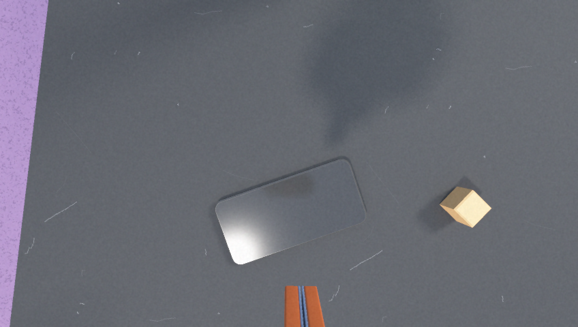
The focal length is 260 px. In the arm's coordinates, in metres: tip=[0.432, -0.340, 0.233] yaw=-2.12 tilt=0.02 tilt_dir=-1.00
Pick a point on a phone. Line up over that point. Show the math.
Phone: pixel (290, 212)
Going straight down, the gripper lands at: (291, 216)
Error right in the picture ≈ 0.000 m
Error up in the picture ≈ 0.004 m
Picture right, in the arm's axes = (cos(yaw), sin(yaw)) = (cos(-2.12), sin(-2.12)) = (-0.522, -0.853)
Picture up, in the arm's axes = (-sin(yaw), cos(yaw)) = (0.853, -0.522)
Move = error right × picture right + error up × picture up = 0.000 × (-0.522, -0.853) + 0.004 × (0.853, -0.522) = (0.003, -0.002) m
New position = tip + move = (0.432, -0.340) + (0.003, -0.002) = (0.435, -0.342) m
Distance to move = √(0.003² + (-0.002)²) = 0.004 m
Lined up before moving (within 0.02 m)? 0.004 < 0.02, so yes
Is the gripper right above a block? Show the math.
Block: pixel (465, 206)
Going straight down, the gripper lands at: (291, 216)
Error right in the picture ≈ 0.172 m
Error up in the picture ≈ 0.015 m
Picture right, in the arm's axes = (cos(yaw), sin(yaw)) = (cos(-2.12), sin(-2.12)) = (-0.522, -0.853)
Picture up, in the arm's axes = (-sin(yaw), cos(yaw)) = (0.853, -0.522)
Move = error right × picture right + error up × picture up = 0.172 × (-0.522, -0.853) + 0.015 × (0.853, -0.522) = (-0.077, -0.155) m
New position = tip + move = (0.432, -0.340) + (-0.077, -0.155) = (0.355, -0.495) m
Distance to move = √((-0.077)² + (-0.155)²) = 0.173 m
Lined up (within 0.02 m)? 0.173 ≥ 0.02, so no
